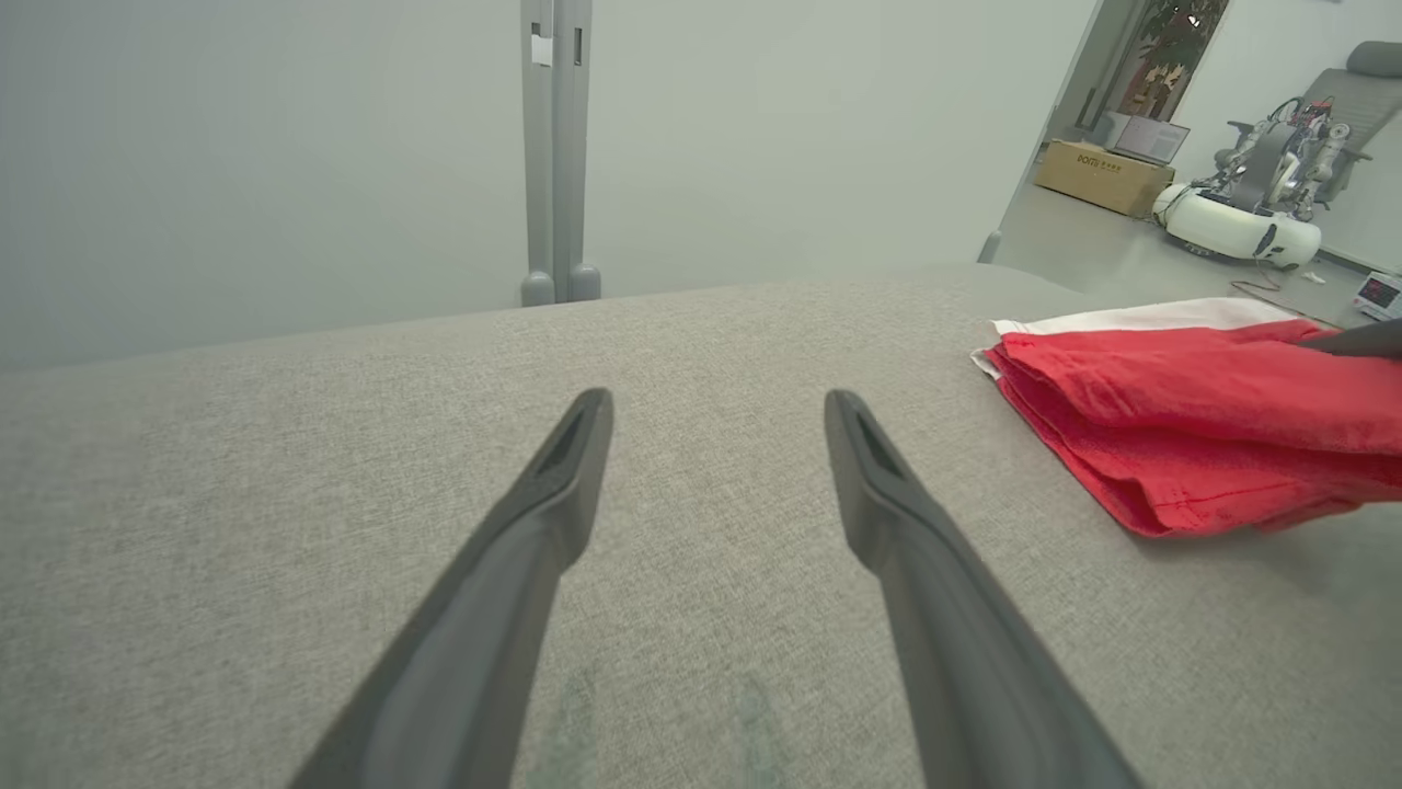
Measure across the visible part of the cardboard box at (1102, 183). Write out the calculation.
Actual span ≈ 25.4 cm
Edge pixels: (1097, 203), (1111, 153)
Span in the image = √((1111 - 1097)² + (203 - 153)²) = 52 px
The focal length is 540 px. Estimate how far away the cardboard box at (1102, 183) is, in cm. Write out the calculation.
Distance from the camera = focal length · actual span / span in the image = 540 · 25.4 / 52 = 263.8 cm
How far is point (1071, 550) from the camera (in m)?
0.210
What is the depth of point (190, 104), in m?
0.382
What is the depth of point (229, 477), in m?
0.173
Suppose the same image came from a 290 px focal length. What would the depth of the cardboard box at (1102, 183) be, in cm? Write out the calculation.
Distance from the camera = focal length · actual span / span in the image = 290 · 25.4 / 52 = 141.7 cm
